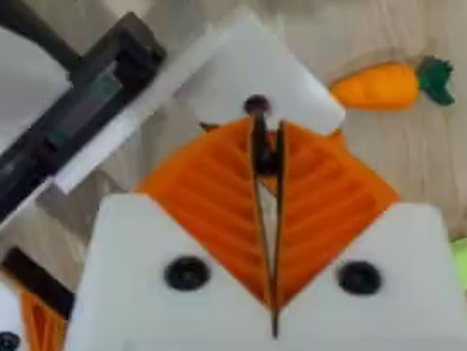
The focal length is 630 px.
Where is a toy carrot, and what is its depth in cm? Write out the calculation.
Location: (389, 86)
Opposite edges: (390, 63), (393, 108)
Size in the image = √((393 − 390)² + (108 − 63)²) = 45 px
Physical size ≈ 2.8 cm
Depth = focal length × physical size ÷ size in the image = 630 × 2.8 ÷ 45 = 39.2 cm
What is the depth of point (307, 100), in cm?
22.1
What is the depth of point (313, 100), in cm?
22.1
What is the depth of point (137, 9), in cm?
38.5
